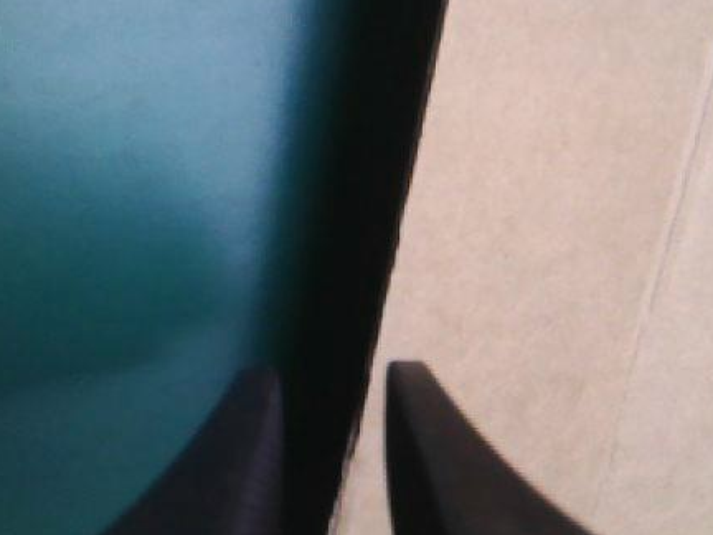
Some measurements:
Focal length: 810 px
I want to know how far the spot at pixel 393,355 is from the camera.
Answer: 170 millimeters
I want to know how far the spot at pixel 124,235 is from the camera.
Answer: 139 millimeters
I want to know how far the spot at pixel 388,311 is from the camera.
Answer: 167 millimeters
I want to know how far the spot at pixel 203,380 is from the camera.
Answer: 156 millimeters
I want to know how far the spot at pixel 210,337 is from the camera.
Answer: 154 millimeters
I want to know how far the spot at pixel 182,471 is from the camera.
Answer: 88 millimeters
